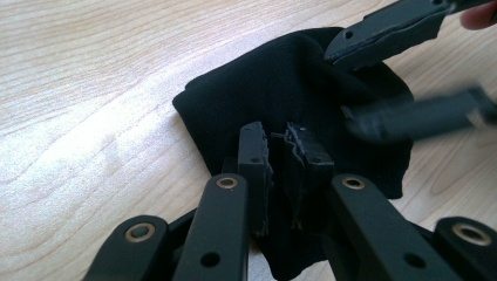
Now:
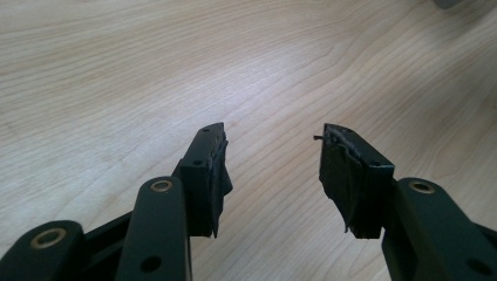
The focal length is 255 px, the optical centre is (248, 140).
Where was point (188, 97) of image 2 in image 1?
[202, 28]
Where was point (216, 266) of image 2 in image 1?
hidden
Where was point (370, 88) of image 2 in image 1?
hidden
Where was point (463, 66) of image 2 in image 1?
out of view
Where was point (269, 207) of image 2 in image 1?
hidden
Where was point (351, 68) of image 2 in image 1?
hidden
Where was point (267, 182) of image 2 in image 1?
hidden
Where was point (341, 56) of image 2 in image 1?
out of view
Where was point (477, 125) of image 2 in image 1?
out of view
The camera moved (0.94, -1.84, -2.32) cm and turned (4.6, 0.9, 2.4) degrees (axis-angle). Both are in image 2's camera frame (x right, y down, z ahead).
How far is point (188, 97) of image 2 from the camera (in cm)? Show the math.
In image 1: (202, 28)
Lens distortion: small
Corrected for the turn = (202, 28) rotated by (-4.6, -0.9, -2.4) degrees = (195, 53)
Disparity in y = 53 - 97 = -44 px
Pixels from centre = 53 - 140 = -87 px
Depth = (focal length * move down - pixels from centre * move ahead) / disparity = (255 * (-1.84) - (-87) * (-2.32)) / (-44) = (-469.2 - 201.84) / (-44) = -671.04 / (-44) = 15.3 cm
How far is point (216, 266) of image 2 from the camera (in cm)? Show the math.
In image 1: hidden, so can't triangulate
Estimated depth: about 13.1 cm
